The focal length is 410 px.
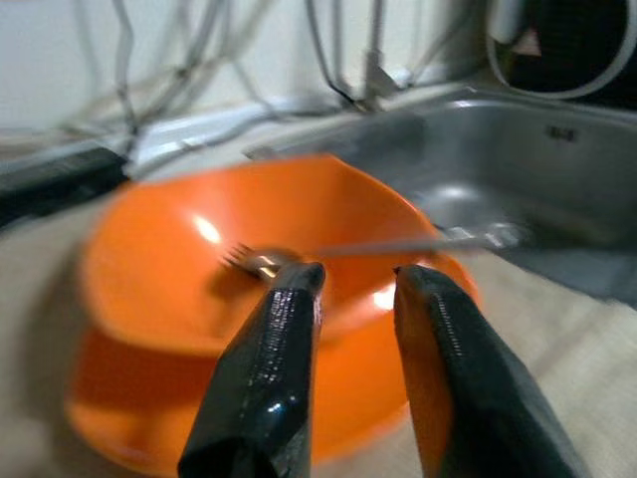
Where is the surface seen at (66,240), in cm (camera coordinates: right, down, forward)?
(-21.1, 0.0, 33.1)

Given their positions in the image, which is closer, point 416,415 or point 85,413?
point 416,415

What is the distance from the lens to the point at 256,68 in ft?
1.68

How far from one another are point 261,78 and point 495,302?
1.327ft

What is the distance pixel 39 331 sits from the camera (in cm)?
24.9

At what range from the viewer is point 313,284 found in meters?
0.08

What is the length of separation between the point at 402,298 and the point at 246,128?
488mm

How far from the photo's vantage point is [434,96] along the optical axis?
0.74 meters

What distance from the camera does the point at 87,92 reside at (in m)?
0.40

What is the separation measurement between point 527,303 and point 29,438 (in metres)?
0.30

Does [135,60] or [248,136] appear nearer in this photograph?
[135,60]

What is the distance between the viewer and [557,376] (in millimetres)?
226

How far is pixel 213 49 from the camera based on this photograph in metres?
0.46

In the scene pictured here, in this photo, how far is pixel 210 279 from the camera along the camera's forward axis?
10.58 inches

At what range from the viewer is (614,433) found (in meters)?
0.20

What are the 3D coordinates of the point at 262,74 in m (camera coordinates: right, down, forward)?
(-0.076, -0.216, 0.520)

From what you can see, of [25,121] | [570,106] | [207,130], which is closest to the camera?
[25,121]

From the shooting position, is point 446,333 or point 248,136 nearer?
point 446,333

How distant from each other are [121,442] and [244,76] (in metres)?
0.44

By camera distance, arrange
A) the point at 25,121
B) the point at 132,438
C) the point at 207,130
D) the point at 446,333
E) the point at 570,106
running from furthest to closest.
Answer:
the point at 570,106
the point at 207,130
the point at 25,121
the point at 132,438
the point at 446,333

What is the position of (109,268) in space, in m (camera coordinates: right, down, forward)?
(-0.108, 0.014, 0.204)

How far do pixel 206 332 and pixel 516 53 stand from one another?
2.444ft

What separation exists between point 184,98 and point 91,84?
9.8 centimetres
